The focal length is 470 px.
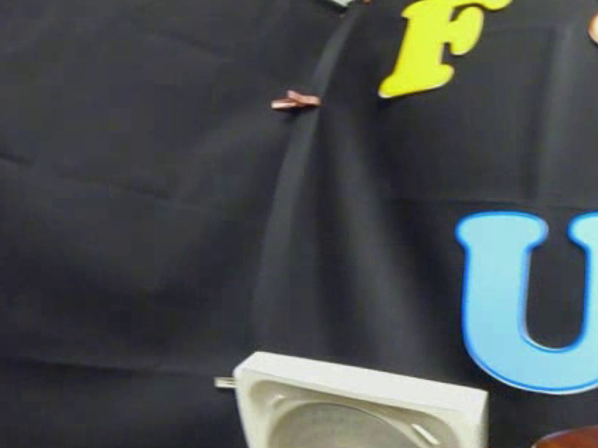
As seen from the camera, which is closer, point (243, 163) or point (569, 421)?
point (569, 421)

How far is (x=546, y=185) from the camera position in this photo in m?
0.626

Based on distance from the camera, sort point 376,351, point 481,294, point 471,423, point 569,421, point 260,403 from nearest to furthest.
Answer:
point 471,423 → point 260,403 → point 569,421 → point 481,294 → point 376,351

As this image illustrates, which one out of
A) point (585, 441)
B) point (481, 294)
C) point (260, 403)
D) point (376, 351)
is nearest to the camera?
point (585, 441)

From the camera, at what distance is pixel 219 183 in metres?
1.202

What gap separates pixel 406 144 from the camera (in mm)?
896

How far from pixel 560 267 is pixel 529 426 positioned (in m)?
0.288

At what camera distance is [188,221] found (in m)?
1.163

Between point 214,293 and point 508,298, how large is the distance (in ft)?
2.542

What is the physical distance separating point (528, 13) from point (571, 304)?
2.226 ft

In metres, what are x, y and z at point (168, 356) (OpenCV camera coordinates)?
(-0.369, 0.346, 1.110)

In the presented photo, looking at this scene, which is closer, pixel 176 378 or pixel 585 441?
pixel 585 441

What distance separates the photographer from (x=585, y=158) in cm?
58.2

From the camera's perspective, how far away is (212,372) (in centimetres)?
113.0

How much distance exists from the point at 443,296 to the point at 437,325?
0.203 feet

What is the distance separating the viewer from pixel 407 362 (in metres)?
0.783

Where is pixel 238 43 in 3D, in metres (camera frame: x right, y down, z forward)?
(-0.246, -0.584, 1.255)

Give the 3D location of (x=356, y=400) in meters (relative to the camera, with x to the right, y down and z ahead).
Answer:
(0.037, 0.155, 0.333)

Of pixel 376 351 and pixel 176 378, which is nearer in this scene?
pixel 376 351

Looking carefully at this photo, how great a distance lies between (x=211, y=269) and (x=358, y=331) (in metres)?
0.467

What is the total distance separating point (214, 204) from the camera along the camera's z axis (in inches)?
46.91

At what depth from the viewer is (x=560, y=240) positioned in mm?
585

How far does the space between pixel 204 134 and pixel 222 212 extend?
0.772ft
